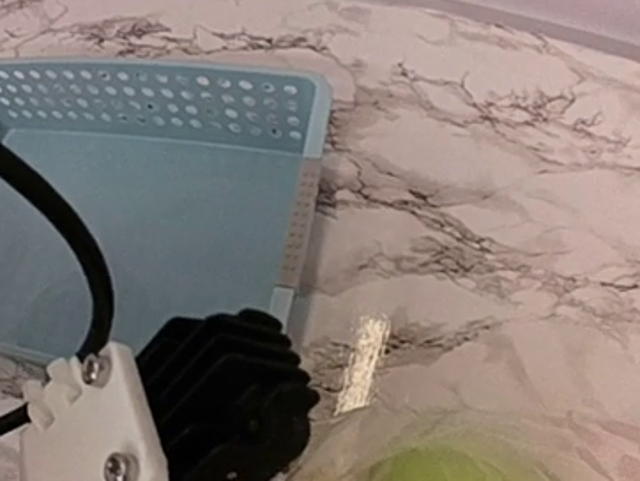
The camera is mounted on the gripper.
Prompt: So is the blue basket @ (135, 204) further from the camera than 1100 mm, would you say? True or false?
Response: False.

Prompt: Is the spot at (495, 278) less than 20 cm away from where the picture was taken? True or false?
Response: False.

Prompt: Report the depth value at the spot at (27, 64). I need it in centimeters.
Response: Roughly 39.8 cm.

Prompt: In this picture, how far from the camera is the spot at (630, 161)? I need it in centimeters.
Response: Roughly 44.1 cm.

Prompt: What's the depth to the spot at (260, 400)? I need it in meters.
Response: Roughly 0.103 m.

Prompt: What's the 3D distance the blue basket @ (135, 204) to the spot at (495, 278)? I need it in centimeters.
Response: Roughly 26.0 cm.

